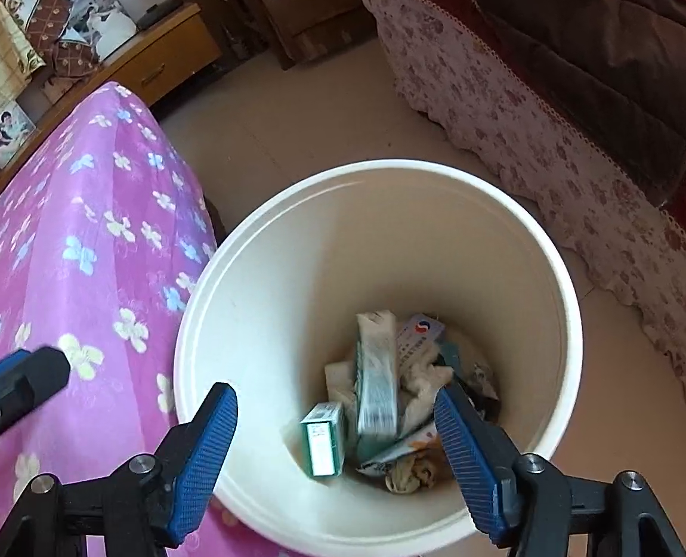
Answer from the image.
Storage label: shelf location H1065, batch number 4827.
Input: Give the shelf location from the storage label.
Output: The shelf location is H1065.
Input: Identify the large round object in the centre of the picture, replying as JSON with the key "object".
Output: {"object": "bin"}
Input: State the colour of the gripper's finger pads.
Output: The gripper's finger pads are blue.
Input: What distance separates the spot at (x=375, y=381) from the camera? Roughly is fine.
Output: 343mm
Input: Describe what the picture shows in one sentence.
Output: A robot gripper is held over a white bin with some rubbish at the bottom, standing on a tiled floor between a purple floral cover and furniture draped in patterned fabric.
